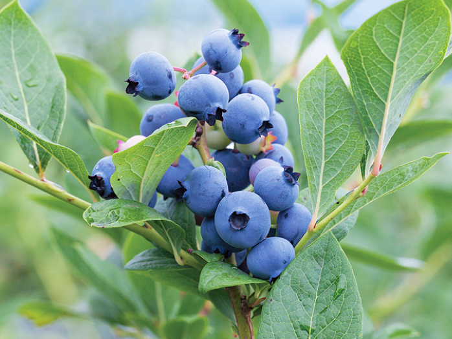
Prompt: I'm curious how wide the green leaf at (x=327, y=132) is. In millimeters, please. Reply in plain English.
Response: About 17 millimetres, judging by the image.

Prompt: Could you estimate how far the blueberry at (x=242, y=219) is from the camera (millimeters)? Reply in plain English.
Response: 159 millimetres.

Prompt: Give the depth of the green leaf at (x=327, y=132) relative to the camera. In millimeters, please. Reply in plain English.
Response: I'd estimate 167 millimetres.

